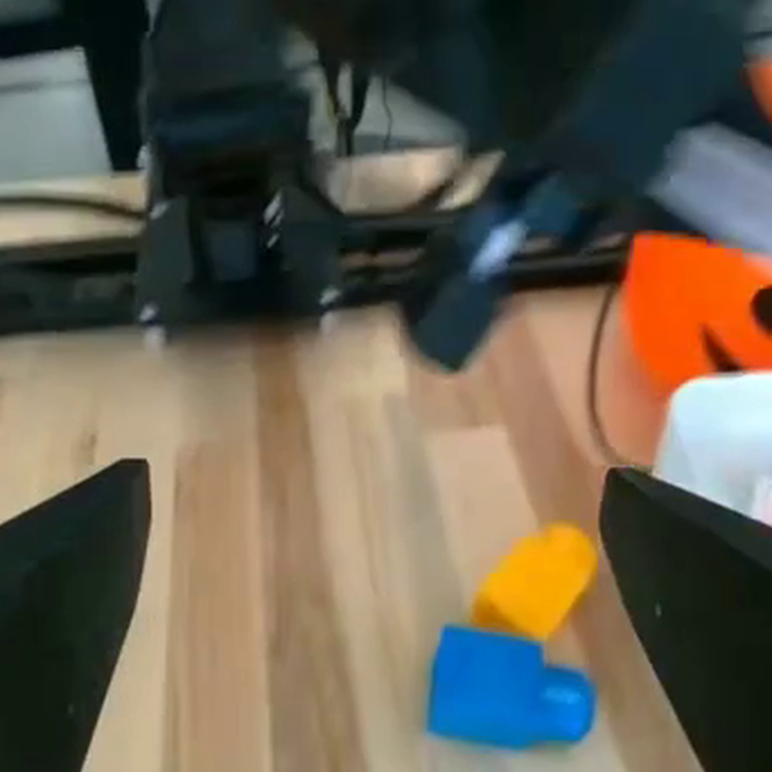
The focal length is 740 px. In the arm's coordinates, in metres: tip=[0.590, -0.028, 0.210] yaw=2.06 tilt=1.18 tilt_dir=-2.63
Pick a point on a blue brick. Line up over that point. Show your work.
Blue brick: at (504, 687)
Where the gripper would land: below the image
Error right in the image ≈ 0.053 m
Error up in the image ≈ 0.050 m
Image right, in the arm's axes = (cos(yaw), sin(yaw)) = (cos(2.06), sin(2.06)) = (-0.470, 0.883)
Image up, in the arm's axes = (-sin(yaw), cos(yaw)) = (-0.883, -0.470)
Move = error right * image right + error up * image up = 0.053 * (-0.470, 0.883) + 0.050 * (-0.883, -0.470) = (-0.069, 0.023) m
Goal = tip + move = (0.590, -0.028) + (-0.069, 0.023) = (0.521, -0.005) m
Length of the move = sqrt((-0.069)^2 + 0.023^2) = 0.073 m
Lined up already (within 0.02 m)? 0.073 >= 0.02, so no
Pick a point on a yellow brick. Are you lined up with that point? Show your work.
Yellow brick: at (536, 574)
Where the gripper would land: below the image
Error right in the image ≈ 0.074 m
Error up in the image ≈ 0.096 m
Image right, in the arm's axes = (cos(yaw), sin(yaw)) = (cos(2.06), sin(2.06)) = (-0.470, 0.883)
Image up, in the arm's axes = (-sin(yaw), cos(yaw)) = (-0.883, -0.470)
Move = error right * image right + error up * image up = 0.074 * (-0.470, 0.883) + 0.096 * (-0.883, -0.470) = (-0.120, 0.020) m
Goal = tip + move = (0.590, -0.028) + (-0.120, 0.020) = (0.470, -0.008) m
Length of the move = sqrt((-0.120)^2 + 0.020^2) = 0.122 m
Lined up (within 0.02 m)? 0.122 >= 0.02, so no
